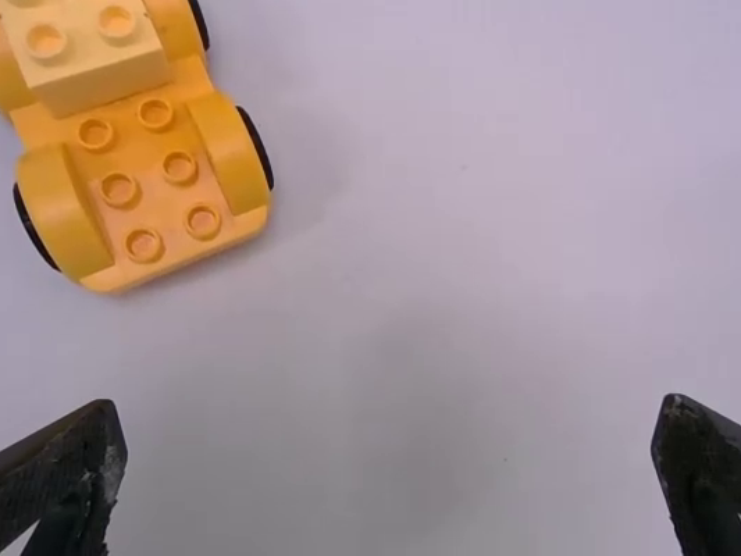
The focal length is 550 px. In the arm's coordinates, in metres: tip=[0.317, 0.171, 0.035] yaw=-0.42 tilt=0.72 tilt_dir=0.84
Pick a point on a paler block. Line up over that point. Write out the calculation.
Paler block: pixel (72, 7)
Spot straight below the gripper: (329, 397)
Gap right in the image ≈ -0.069 m
Gap up in the image ≈ 0.094 m
Image right, in the arm's axes = (cos(yaw), sin(yaw)) = (cos(-0.42), sin(-0.42)) = (0.913, -0.408)
Image up, in the arm's axes = (-sin(yaw), cos(yaw)) = (0.408, 0.913)
Move = gap right × image right + gap up × image up = -0.069 × (0.913, -0.408) + 0.094 × (0.408, 0.913) = (-0.025, 0.114) m
Goal = tip + move = (0.317, 0.171) + (-0.025, 0.114) = (0.292, 0.285) m
Length of the move = √((-0.025)² + 0.114²) = 0.117 m
Already lined up (within 0.02 m)? 0.117 ≥ 0.02, so no
